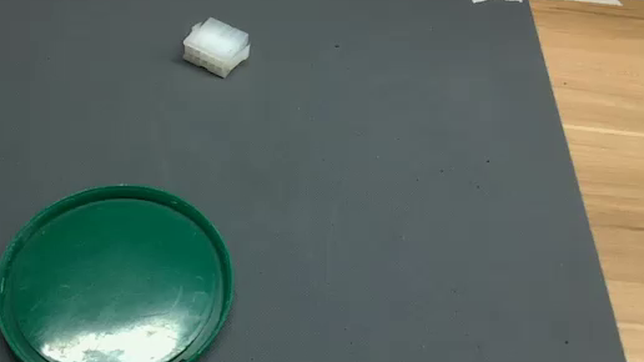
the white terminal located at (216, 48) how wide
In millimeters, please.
30
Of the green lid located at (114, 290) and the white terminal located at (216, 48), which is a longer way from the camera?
white terminal
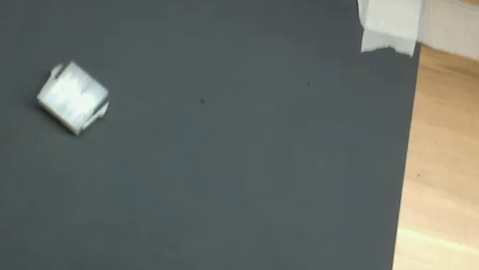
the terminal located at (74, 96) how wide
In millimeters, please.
31
